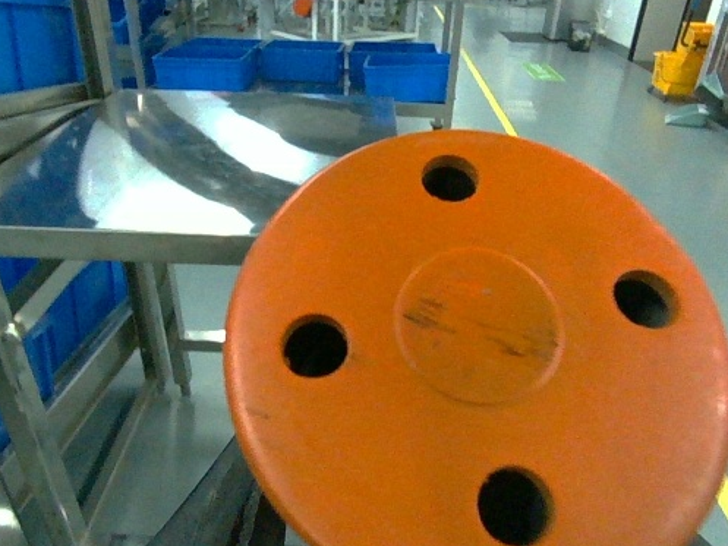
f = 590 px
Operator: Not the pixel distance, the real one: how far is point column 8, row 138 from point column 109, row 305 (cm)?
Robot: about 65.9 cm
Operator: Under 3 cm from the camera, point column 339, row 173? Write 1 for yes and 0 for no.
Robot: 0
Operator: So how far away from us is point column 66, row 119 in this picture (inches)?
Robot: about 38.9 in
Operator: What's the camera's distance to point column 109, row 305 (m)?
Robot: about 1.394 m
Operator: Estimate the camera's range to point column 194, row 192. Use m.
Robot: about 0.728 m
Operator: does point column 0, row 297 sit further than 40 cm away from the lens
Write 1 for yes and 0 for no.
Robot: 1
